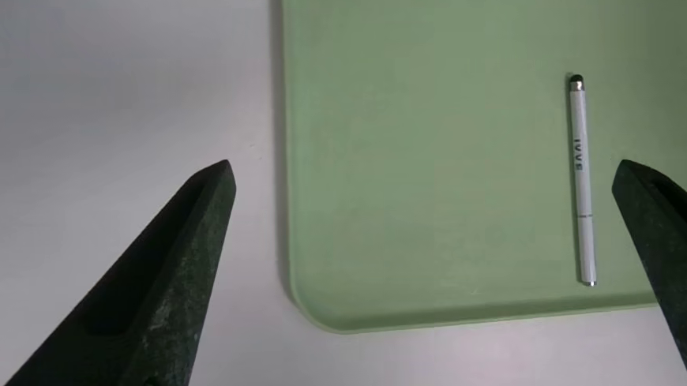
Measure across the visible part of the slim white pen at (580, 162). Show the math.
True span ~ 14.0 cm
Edges: (575, 74), (588, 286)
Span in the image = sqrt((588 - 575)**2 + (286 - 74)**2) = 212 px
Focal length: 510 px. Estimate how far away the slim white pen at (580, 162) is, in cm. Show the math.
Depth = focal length * true span / span in the image = 510 * 14.0 / 212 = 33.7 cm
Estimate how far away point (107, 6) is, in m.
0.282
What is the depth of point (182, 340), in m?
0.089
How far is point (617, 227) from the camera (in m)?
0.346
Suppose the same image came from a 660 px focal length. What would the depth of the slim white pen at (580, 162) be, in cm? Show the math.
Depth = focal length * true span / span in the image = 660 * 14.0 / 212 = 43.6 cm
